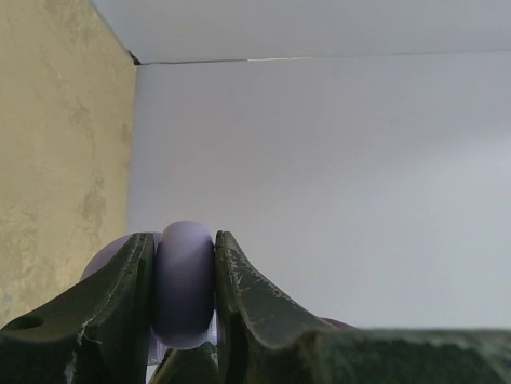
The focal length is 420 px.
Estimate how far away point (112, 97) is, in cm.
73.0
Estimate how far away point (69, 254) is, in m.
0.574
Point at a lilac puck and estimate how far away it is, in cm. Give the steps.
Location: (185, 264)
Opposite edges: (183, 222), (183, 348)
Size in pixels = 348 − 222 = 126 px
Real size ≈ 3.9 cm
Depth = focal length × real size ÷ size in pixels = 420 × 3.9 ÷ 126 = 13.0 cm
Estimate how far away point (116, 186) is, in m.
0.742
